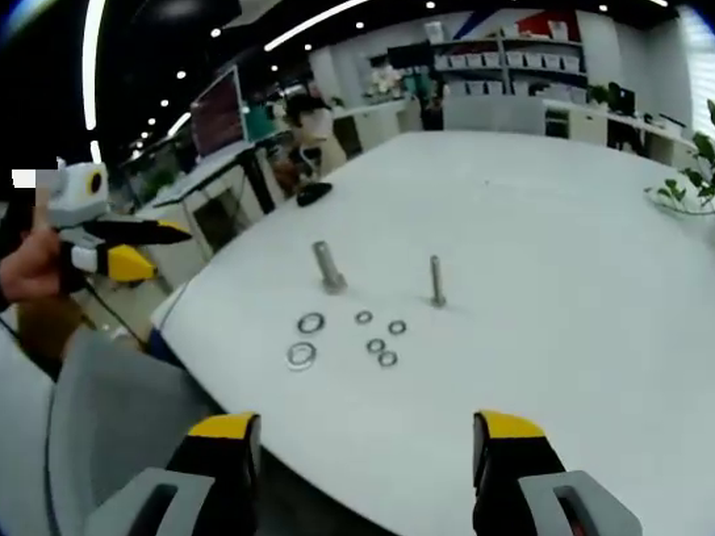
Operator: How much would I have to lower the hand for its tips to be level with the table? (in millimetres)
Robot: 97
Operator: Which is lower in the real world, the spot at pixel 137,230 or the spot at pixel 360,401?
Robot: spot at pixel 360,401
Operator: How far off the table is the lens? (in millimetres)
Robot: 222
